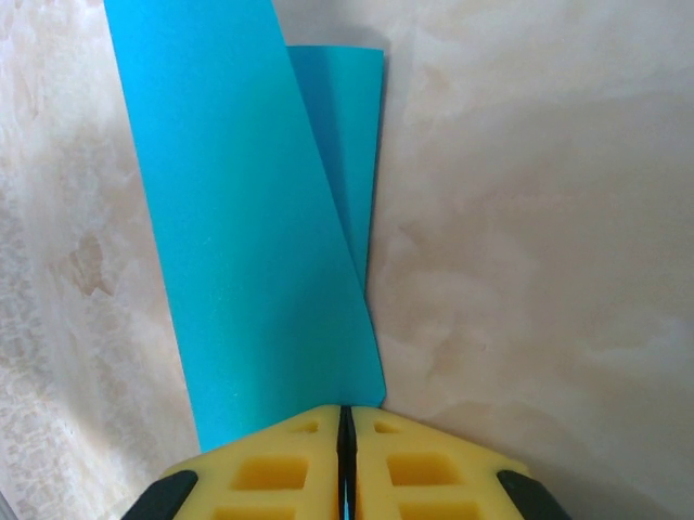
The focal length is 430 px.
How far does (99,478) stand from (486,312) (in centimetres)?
25.1

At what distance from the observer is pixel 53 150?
18.8 centimetres

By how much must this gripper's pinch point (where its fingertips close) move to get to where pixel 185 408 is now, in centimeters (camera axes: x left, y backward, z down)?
(5.6, -5.3, 1.5)

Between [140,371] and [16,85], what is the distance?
155 mm

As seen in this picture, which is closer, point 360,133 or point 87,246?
point 360,133

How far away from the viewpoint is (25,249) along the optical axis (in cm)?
24.6

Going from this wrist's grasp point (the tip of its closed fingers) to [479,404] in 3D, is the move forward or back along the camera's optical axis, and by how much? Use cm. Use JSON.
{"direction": "back", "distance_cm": 2.0}

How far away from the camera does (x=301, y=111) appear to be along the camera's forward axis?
0.07m

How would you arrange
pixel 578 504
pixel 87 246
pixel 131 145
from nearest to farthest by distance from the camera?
1. pixel 578 504
2. pixel 131 145
3. pixel 87 246

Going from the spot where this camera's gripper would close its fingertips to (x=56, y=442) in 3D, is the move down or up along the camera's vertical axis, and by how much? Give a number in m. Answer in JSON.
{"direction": "down", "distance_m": 0.083}

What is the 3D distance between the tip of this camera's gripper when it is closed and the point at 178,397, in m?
0.08

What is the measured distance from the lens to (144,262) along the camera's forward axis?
5.81 inches

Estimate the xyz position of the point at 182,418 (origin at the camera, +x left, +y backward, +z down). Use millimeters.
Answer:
(58, -150, 55)

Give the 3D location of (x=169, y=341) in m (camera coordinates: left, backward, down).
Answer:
(0.061, -0.146, 0.026)

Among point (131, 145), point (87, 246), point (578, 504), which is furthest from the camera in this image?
point (87, 246)

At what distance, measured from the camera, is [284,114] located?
0.07 meters

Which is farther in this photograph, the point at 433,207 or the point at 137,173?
the point at 137,173

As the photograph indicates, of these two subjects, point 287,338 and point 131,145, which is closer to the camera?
point 287,338

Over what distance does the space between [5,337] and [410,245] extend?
0.38m

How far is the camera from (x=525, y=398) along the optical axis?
0.223 feet

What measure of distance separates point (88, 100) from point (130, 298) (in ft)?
0.24

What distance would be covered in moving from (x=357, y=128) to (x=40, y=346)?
0.920ft

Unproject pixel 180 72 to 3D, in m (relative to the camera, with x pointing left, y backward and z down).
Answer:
(0.031, -0.078, -0.036)

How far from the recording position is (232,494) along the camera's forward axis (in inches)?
2.30

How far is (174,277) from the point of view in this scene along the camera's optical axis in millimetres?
88

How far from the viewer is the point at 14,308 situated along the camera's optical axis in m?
0.29

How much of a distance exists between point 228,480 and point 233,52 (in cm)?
7.0
